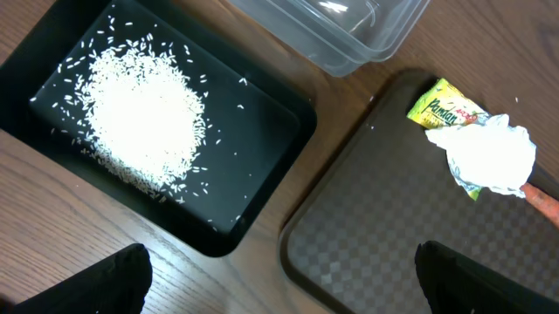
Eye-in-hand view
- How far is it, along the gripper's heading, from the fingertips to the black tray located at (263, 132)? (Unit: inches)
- Roughly 9.2 in
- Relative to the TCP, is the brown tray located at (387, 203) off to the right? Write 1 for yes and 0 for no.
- 1
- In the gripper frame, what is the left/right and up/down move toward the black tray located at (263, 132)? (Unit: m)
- Left: 0.021 m and down: 0.045 m
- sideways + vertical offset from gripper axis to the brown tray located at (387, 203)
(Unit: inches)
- Right: 5.0 in and down: 5.0 in
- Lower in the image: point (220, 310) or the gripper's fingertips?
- Point (220, 310)
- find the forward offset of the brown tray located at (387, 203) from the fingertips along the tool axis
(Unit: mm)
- Roughly 210 mm
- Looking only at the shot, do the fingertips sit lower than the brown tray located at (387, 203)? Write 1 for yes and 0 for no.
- 1
